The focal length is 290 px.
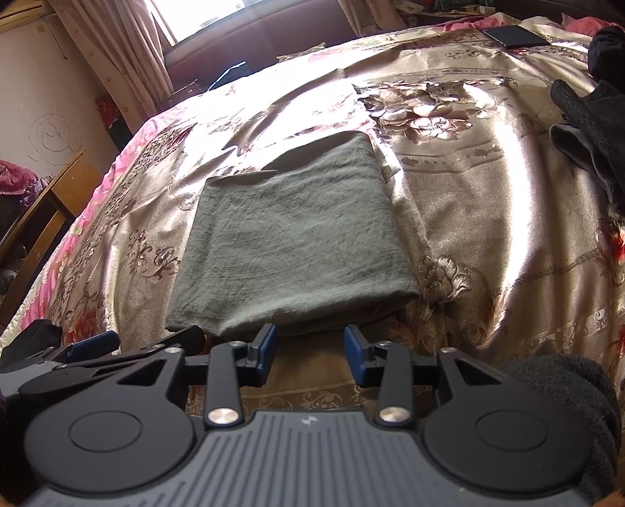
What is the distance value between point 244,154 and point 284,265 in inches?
11.94

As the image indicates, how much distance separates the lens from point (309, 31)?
1545mm

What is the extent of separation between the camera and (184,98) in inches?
63.29

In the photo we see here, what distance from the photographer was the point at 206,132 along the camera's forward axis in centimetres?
61.5

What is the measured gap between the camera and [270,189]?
0.292 meters

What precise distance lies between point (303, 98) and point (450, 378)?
1.917 feet

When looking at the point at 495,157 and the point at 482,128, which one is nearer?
the point at 495,157

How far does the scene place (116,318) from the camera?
30.4cm

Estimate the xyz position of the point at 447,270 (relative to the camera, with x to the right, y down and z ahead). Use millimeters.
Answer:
(101, 7, 192)

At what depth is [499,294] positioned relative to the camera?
174mm

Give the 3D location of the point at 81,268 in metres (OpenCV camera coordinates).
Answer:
(-0.423, 0.014, 0.426)

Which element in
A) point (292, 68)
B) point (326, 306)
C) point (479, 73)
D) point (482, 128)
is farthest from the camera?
point (292, 68)

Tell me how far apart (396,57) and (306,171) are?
506mm

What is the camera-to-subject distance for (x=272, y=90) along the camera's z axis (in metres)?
0.673

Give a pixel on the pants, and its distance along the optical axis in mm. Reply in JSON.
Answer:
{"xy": [297, 238], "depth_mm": 238}

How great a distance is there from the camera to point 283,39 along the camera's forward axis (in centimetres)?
158.7

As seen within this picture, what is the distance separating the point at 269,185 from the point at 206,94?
1158mm

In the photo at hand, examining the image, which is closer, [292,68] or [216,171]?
[216,171]
